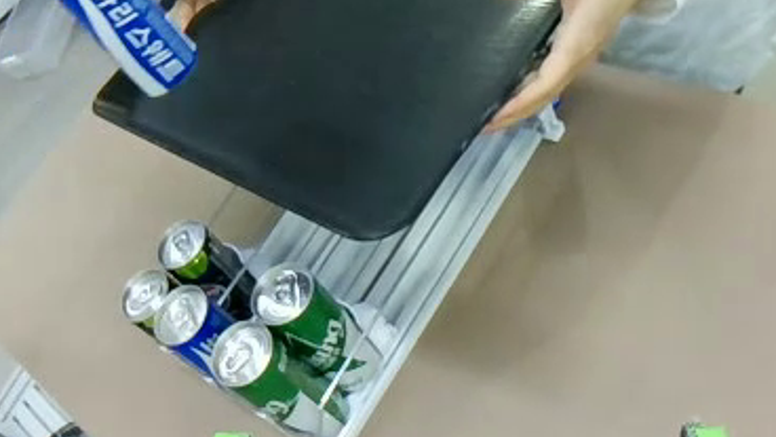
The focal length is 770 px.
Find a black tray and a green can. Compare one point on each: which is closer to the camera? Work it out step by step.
Black tray: at (361, 43), depth ≈ 61.8 cm
Green can: at (289, 302), depth ≈ 53.7 cm
Compare the depths: 53.7 < 61.8
Closer to the camera: green can
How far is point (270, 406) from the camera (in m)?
0.542
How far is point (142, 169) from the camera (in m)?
0.910
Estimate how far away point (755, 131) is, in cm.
67.8
